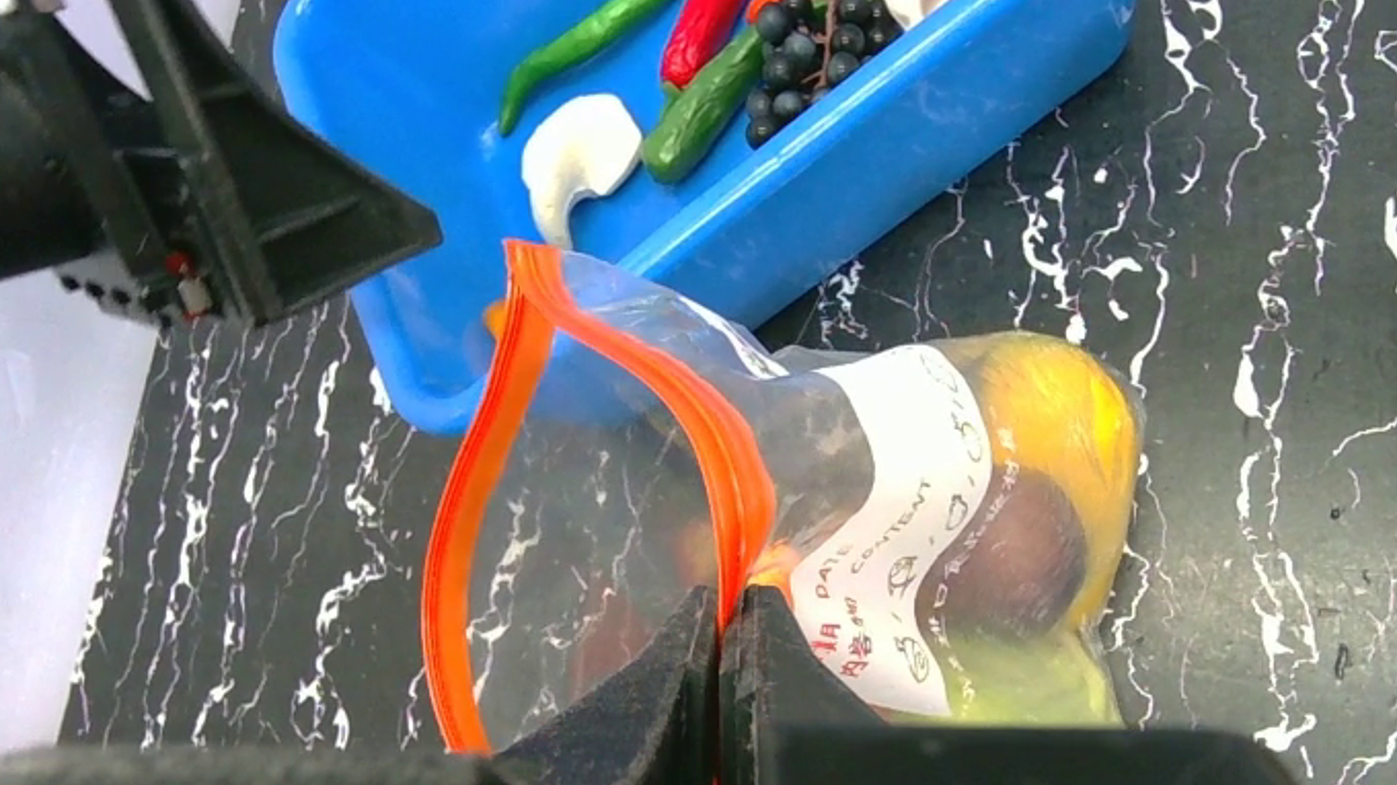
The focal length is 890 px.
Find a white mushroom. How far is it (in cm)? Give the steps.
Position in the image: (584, 142)
Edges: (532, 214), (622, 101)
Apparent size = √((622 - 532)² + (214 - 101)²) = 144 px
Physical size ≈ 8.5 cm
Distance from the camera = focal length · physical size / apparent size = 890 · 8.5 / 144 = 52.5 cm
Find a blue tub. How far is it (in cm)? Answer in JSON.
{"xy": [395, 68], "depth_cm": 52.3}
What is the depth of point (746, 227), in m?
0.361
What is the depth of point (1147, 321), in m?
0.389
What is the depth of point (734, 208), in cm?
34.0
